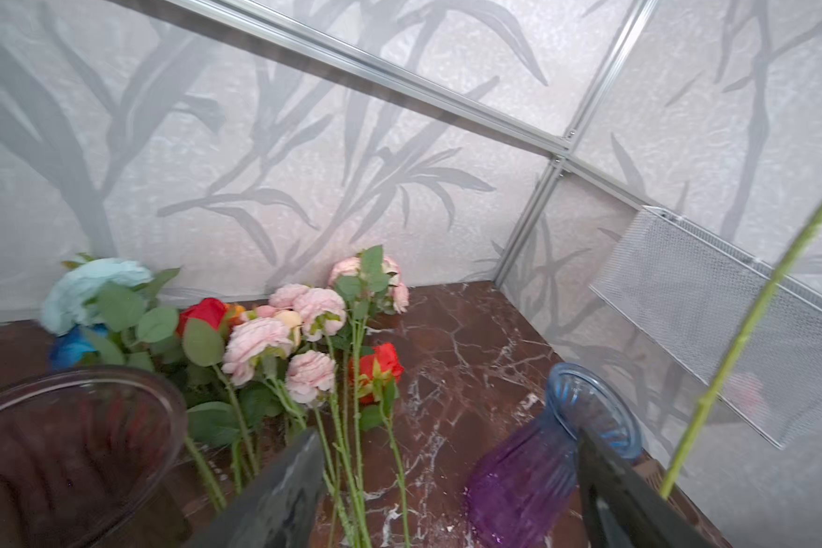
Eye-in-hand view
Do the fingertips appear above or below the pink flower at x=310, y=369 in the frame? below
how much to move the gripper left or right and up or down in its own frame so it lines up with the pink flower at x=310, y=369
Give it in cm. left by 16.9 cm / down by 19.9 cm
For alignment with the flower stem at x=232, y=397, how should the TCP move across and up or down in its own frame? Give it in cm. left by 23.4 cm / down by 18.8 cm
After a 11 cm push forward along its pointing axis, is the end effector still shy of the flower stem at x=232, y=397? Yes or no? yes
